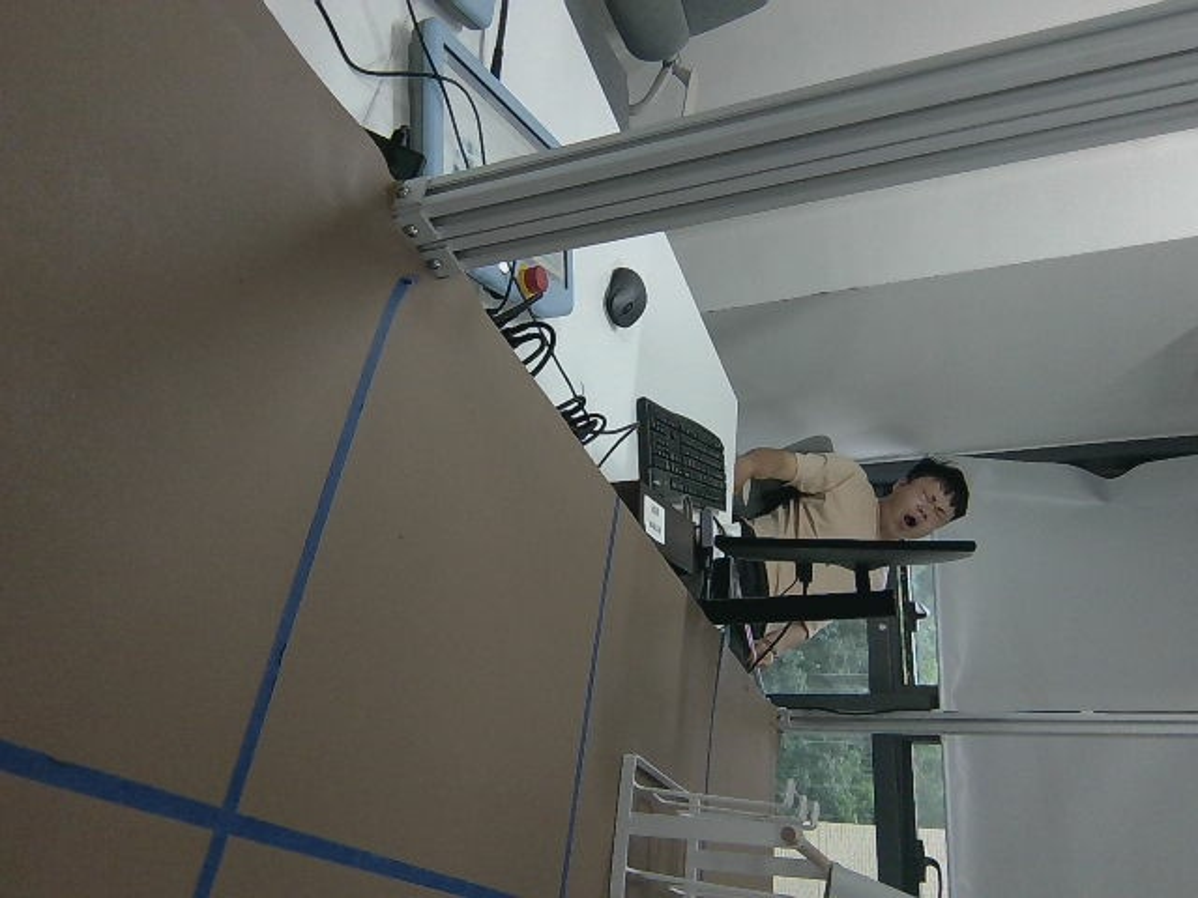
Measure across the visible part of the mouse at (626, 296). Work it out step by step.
True span ≈ 8.6 cm
Opposite edges: (626, 268), (626, 326)
Apparent span = 326 - 268 = 58 px
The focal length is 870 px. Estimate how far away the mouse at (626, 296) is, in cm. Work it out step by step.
Distance from the camera = focal length * true span / apparent span = 870 * 8.6 / 58 = 129.0 cm
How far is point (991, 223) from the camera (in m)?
2.33
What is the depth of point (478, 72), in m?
0.87
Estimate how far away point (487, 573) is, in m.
0.66
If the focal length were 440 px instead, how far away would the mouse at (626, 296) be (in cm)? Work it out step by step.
Distance from the camera = focal length * true span / apparent span = 440 * 8.6 / 58 = 65.2 cm
